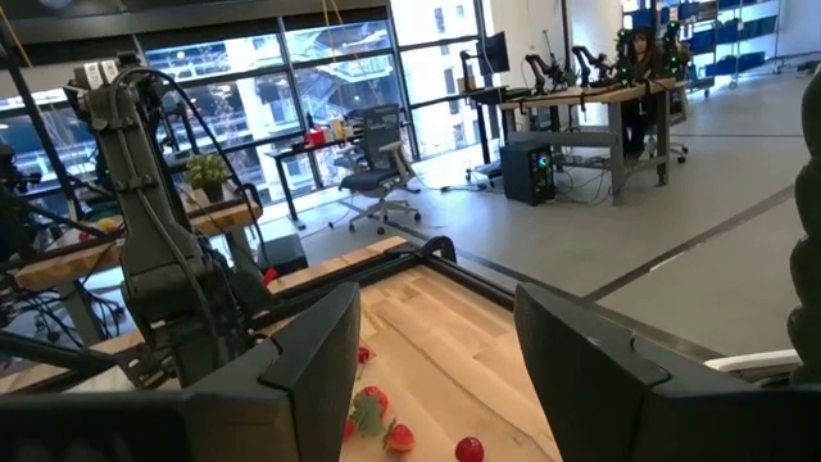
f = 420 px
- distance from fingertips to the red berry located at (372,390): 0.356 metres
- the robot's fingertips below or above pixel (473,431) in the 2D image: above
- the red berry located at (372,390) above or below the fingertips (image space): below
